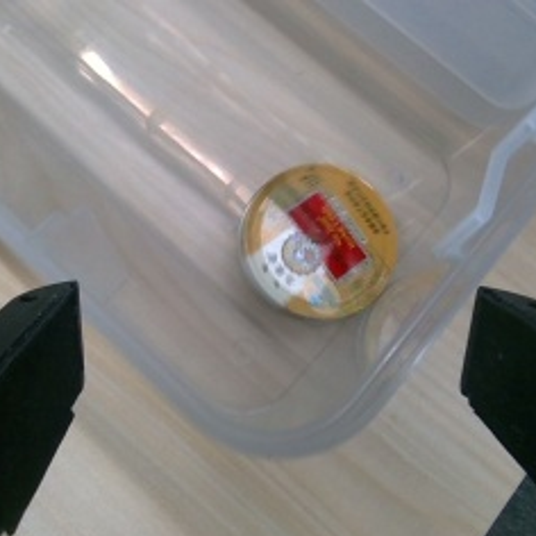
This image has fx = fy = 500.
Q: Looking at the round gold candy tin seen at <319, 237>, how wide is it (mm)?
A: 67 mm
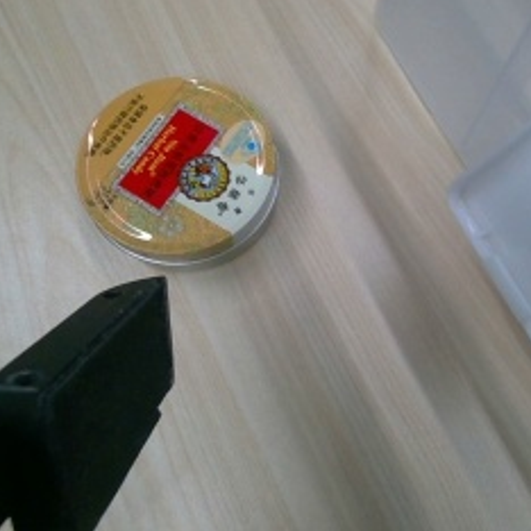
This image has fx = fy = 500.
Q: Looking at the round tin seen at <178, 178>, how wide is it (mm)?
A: 68 mm
